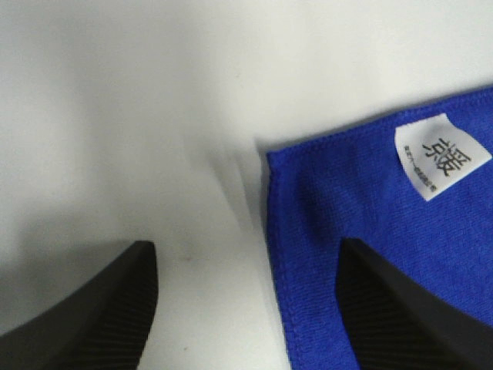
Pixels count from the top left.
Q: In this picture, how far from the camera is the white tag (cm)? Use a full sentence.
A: The white tag appears at a camera distance of 13.9 cm.
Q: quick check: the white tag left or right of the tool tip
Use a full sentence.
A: Relative to the gripper, the white tag is on the right.
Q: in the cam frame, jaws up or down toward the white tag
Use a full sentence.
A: Judging by the wrist camera, the tool tip reaches alignment with the white tag by moving up.
